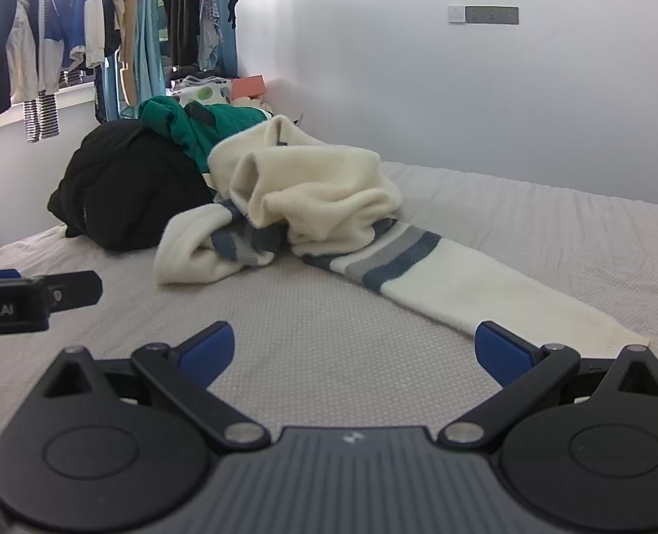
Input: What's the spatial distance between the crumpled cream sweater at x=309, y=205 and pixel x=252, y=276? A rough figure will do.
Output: roughly 13cm
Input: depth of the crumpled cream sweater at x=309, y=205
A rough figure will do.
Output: roughly 48cm
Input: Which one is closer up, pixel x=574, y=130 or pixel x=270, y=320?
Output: pixel x=270, y=320
